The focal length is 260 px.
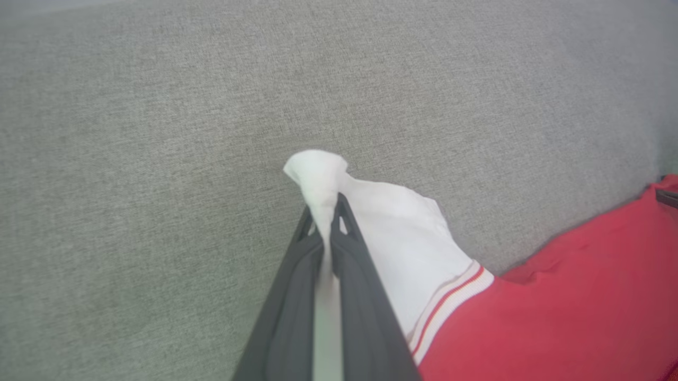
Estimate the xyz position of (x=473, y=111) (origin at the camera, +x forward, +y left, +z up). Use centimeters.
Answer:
(20.2, -10.6, 5.4)

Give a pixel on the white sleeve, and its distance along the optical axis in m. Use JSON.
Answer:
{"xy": [392, 232], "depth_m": 0.158}

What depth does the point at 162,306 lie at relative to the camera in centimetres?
13.3

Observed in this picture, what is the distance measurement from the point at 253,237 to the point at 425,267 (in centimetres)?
10.3

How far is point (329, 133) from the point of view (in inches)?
6.73

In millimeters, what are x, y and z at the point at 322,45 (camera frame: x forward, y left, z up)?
(187, 11, 98)

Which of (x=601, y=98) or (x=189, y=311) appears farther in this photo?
(x=601, y=98)

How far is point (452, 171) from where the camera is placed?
0.186 meters

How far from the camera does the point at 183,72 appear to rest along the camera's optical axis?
0.161m

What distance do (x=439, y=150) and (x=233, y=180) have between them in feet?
0.459

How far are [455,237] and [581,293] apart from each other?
11.3 centimetres

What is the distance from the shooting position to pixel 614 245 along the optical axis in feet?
0.680

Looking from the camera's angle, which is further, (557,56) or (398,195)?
(557,56)

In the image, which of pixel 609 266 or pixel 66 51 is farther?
pixel 609 266

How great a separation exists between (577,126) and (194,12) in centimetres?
32.7

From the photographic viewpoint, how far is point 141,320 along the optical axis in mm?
130

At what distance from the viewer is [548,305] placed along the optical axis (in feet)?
0.577

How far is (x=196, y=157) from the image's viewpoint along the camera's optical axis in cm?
15.0
